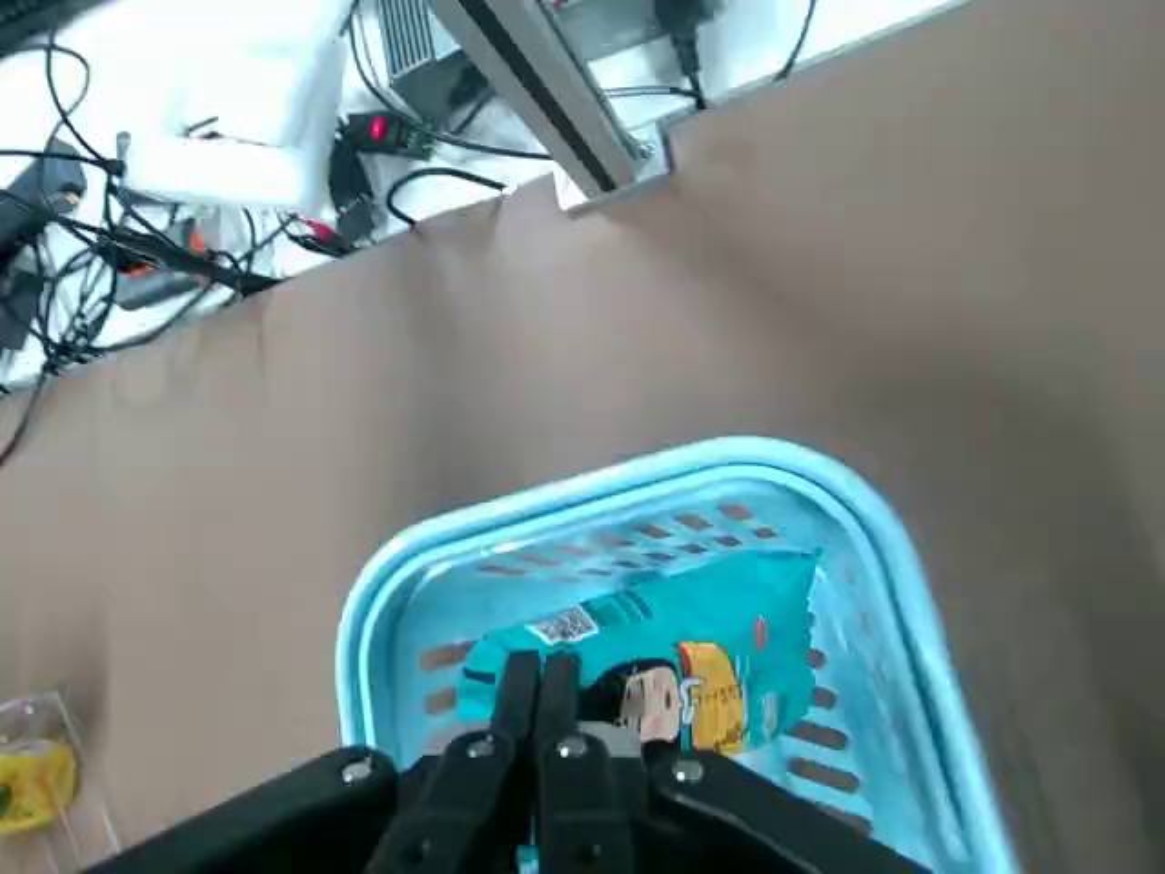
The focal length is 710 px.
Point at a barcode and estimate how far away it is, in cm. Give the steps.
Pixel: (572, 623)
Endpoints: (539, 639), (590, 618)
Span in the image = √((590 - 539)² + (639 - 618)²) = 55 px
Real span ≈ 1.4 cm
Distance = focal length · real span / span in the image = 710 · 1.4 / 55 = 18.1 cm
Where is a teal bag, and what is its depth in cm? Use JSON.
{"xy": [694, 656], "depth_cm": 16.6}
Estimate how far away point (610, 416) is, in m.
0.46
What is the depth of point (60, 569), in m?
0.65
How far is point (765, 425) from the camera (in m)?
0.42
